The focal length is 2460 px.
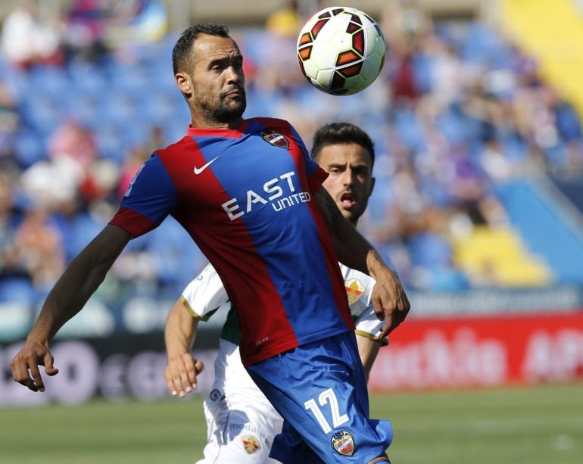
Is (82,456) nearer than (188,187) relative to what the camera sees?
No

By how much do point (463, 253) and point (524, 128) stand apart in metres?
5.54

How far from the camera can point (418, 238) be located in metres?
38.9

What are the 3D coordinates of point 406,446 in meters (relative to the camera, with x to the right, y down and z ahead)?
(1.05, 1.96, 22.41)

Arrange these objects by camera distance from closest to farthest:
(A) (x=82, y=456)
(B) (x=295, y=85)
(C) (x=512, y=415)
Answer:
(A) (x=82, y=456)
(C) (x=512, y=415)
(B) (x=295, y=85)

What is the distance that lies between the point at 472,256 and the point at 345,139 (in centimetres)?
2716

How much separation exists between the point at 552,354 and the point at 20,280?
303 inches

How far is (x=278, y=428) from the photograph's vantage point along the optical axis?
460 inches

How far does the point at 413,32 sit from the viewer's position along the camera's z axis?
4512 centimetres

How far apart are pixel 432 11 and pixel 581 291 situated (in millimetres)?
16552

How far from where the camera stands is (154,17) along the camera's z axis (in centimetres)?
4528

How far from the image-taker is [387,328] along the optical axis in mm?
10102

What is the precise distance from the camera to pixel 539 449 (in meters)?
21.9

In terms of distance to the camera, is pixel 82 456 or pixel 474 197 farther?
pixel 474 197

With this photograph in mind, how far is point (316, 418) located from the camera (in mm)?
9680

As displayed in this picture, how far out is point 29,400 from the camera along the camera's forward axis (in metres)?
32.0

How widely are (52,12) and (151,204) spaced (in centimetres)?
3432

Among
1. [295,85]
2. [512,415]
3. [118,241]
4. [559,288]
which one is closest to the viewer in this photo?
[118,241]

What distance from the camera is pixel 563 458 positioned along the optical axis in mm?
20500

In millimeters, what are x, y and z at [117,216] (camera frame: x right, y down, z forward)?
(-694, -60, 9820)

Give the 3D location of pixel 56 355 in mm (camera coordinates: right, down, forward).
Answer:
(-3030, 1590, 31687)

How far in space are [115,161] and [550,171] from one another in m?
8.68

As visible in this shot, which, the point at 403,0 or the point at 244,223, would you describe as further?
the point at 403,0
